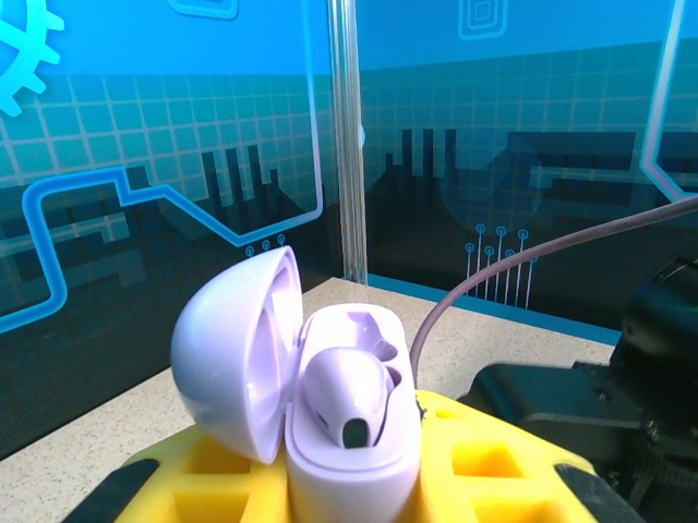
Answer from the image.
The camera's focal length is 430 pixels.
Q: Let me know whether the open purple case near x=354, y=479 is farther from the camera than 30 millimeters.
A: yes
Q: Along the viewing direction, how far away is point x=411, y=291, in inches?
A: 33.8 inches
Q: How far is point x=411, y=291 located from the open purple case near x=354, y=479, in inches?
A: 32.1 inches
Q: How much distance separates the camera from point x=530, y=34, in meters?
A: 0.609 meters
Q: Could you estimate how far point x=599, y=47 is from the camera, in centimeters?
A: 56.5 centimeters
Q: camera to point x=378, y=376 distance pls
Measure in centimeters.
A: 6.0 centimeters
